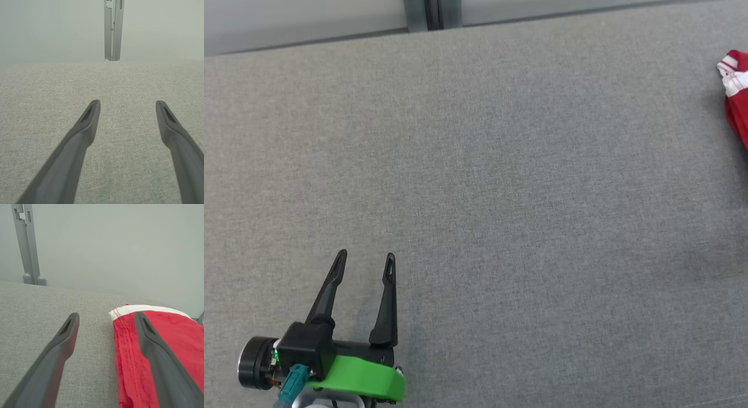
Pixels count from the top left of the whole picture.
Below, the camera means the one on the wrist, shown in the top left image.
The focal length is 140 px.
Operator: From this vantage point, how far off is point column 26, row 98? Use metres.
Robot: 0.25 metres
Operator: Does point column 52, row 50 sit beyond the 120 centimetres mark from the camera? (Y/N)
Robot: N
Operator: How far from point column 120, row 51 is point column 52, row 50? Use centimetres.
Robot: 32 centimetres
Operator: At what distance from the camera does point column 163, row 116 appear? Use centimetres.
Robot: 8 centimetres
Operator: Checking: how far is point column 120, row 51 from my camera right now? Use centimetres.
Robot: 69 centimetres
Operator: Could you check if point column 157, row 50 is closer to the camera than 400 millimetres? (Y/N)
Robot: N
